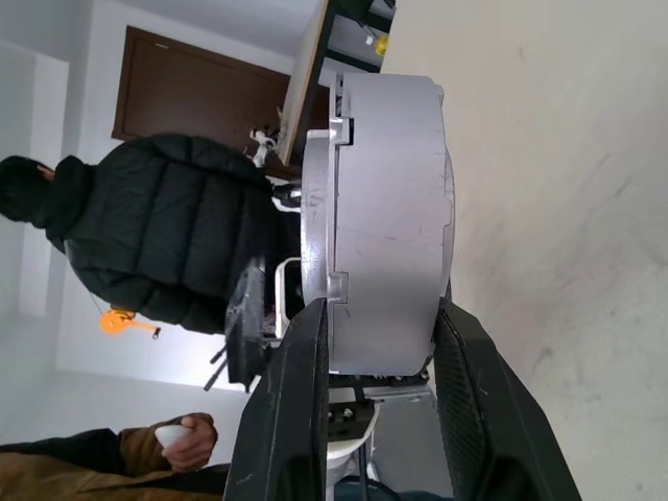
Prompt: If I'm looking through this camera, how far away is the spot at pixel [511, 156]? No need to be exact.
Response: 0.27 meters

Prompt: If I'm looking through this camera, how far away is the spot at pixel [102, 197]? No need to be exact.
Response: 1.04 meters

Prompt: If I'm looking through this camera, how far away is the spot at pixel [255, 347]? No need to be exact.
Response: 0.16 meters

Prompt: If I'm looking through this camera, how far away is the spot at pixel [501, 275]? No need to be exact.
Response: 0.26 meters

Prompt: If I'm looking through this camera, how far away is the spot at pixel [296, 346]? No need to be exact.
Response: 0.08 meters

Prompt: If I'm looking through this camera, how far away is the spot at pixel [525, 192]? No need to be exact.
Response: 0.25 meters

Prompt: Give the depth of the spot at pixel [196, 284] relative to the camera. No need to be exact.
Response: 1.08 meters

